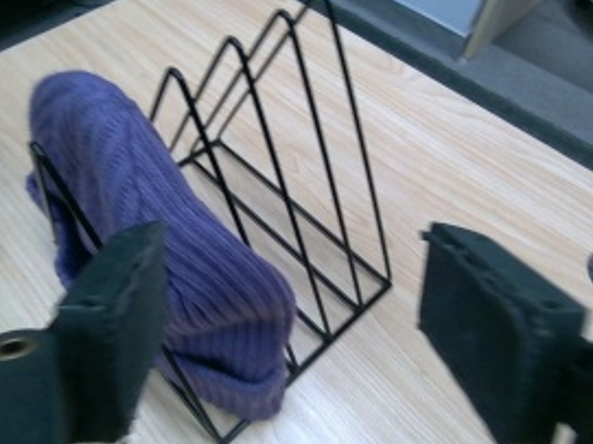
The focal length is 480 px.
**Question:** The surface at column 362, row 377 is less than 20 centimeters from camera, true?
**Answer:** no

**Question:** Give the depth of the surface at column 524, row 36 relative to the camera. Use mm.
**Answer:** 1529 millimeters

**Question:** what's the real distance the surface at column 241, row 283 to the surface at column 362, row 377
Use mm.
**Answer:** 157 millimeters

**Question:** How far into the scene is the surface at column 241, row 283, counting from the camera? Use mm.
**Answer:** 184 millimeters

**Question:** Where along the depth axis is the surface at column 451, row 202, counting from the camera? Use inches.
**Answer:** 16 inches

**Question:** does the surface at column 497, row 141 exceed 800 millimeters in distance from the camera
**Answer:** no

